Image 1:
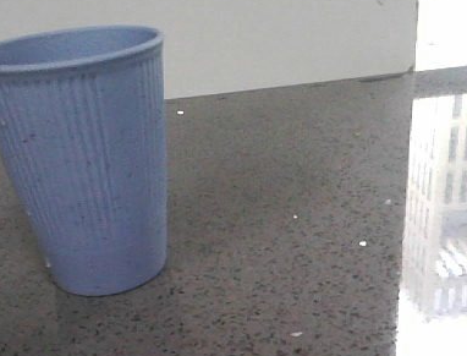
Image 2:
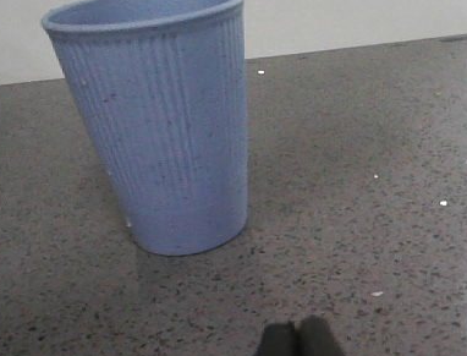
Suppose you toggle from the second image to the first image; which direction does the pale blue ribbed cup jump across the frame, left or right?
left

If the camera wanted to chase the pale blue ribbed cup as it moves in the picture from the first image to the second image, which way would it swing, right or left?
right

